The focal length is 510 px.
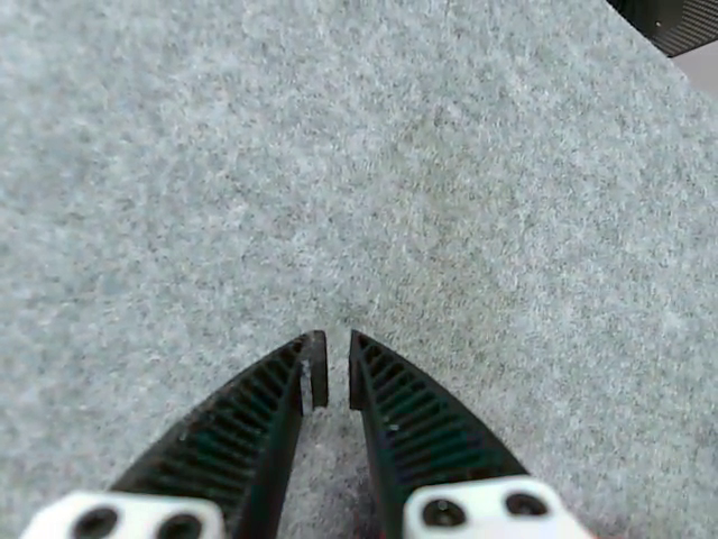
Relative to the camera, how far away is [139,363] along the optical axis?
14.0 cm

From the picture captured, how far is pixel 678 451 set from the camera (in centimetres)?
22.8

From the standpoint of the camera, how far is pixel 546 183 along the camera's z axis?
201mm

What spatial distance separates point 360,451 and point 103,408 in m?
0.08

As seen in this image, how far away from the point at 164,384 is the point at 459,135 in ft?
0.42

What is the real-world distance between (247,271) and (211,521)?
0.09 metres

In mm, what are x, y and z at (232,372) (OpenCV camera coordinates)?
(-33, 32, 150)

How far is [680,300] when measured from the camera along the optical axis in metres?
0.23

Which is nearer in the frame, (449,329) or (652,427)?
(449,329)

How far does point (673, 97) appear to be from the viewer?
0.23 meters

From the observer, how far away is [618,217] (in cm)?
21.7

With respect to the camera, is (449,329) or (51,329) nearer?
(51,329)

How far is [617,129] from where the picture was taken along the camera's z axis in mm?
217

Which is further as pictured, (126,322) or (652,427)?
(652,427)

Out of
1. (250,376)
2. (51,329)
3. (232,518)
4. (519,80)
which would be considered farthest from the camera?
(519,80)

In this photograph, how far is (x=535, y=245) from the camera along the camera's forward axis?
0.650 feet

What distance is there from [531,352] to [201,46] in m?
0.16

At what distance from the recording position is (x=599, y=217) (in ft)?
0.70

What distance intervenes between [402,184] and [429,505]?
0.12 metres

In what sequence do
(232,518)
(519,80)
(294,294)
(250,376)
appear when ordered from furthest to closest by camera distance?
1. (519,80)
2. (294,294)
3. (250,376)
4. (232,518)

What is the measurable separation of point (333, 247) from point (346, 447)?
0.06 m

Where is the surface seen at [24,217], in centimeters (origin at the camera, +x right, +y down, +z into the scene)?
(-8.2, -1.2, 13.1)

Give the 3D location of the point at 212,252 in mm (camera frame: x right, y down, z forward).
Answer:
(-39, -3, 149)
